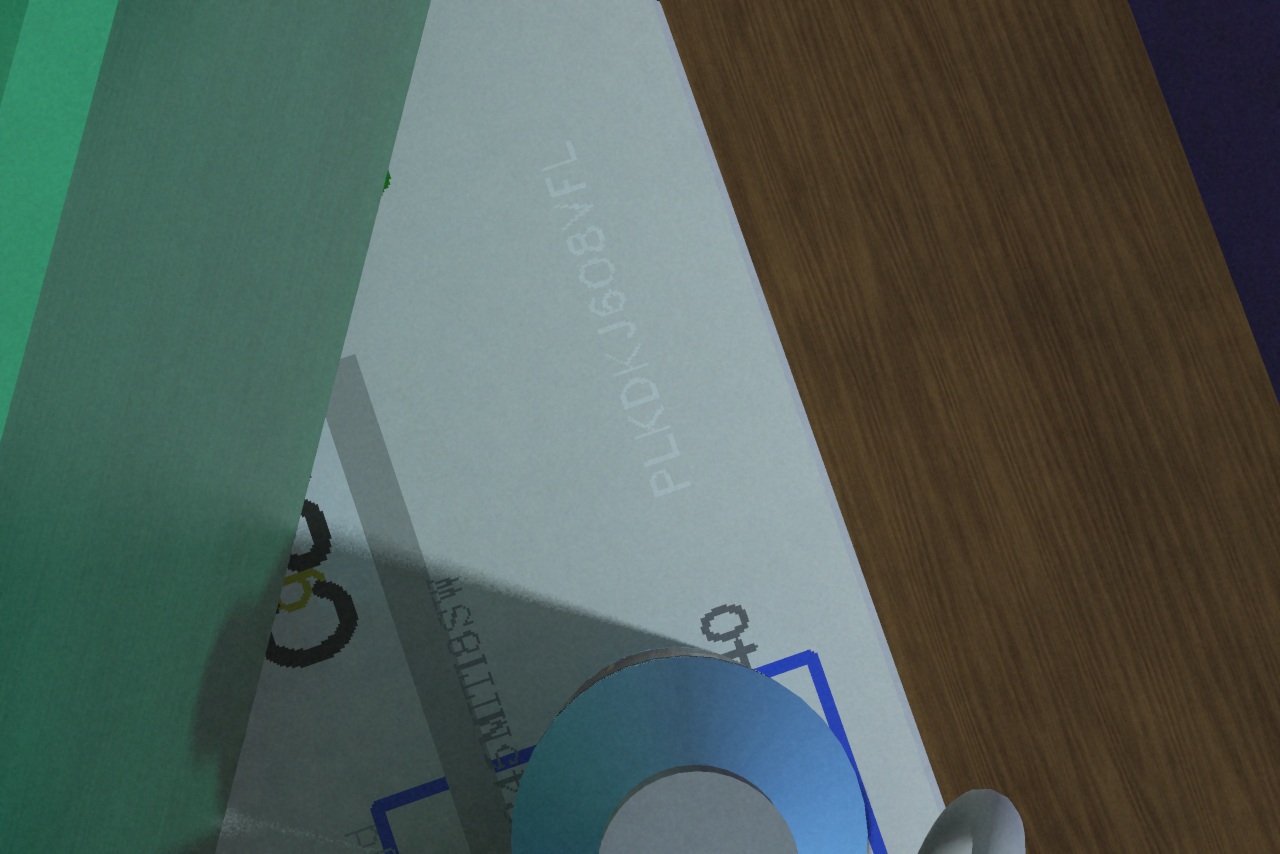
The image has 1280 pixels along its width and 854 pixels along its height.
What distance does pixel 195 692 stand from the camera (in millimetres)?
395

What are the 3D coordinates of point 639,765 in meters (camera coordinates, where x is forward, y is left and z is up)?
(0.323, 0.000, -0.054)

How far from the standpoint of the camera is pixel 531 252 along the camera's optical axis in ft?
1.54

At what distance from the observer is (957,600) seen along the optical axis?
1.13 meters

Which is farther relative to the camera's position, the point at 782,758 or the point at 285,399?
the point at 285,399

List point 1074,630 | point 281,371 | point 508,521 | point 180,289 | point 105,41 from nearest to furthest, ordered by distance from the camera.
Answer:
point 105,41
point 180,289
point 281,371
point 508,521
point 1074,630

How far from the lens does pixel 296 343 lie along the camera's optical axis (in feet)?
1.35

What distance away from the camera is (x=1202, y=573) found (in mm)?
1135

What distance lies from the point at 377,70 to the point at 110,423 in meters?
0.16

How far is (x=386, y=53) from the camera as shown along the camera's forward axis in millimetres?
436

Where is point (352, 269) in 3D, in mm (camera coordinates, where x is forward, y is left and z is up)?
(456, 64, 35)

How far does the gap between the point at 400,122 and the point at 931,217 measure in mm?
716

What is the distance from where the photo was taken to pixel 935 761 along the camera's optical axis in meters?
1.12

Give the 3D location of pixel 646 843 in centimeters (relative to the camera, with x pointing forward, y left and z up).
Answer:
(29.9, -0.1, -6.1)

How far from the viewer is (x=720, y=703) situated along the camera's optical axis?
33.7 cm

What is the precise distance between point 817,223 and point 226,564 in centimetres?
79.0

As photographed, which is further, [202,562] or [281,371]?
[281,371]

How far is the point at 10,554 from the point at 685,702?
0.12 metres

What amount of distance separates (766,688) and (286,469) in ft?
0.44

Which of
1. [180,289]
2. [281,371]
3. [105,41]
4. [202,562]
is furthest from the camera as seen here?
[281,371]

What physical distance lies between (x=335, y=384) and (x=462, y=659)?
0.07 meters

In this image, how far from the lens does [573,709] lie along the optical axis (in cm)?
34.8

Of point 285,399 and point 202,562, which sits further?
point 285,399
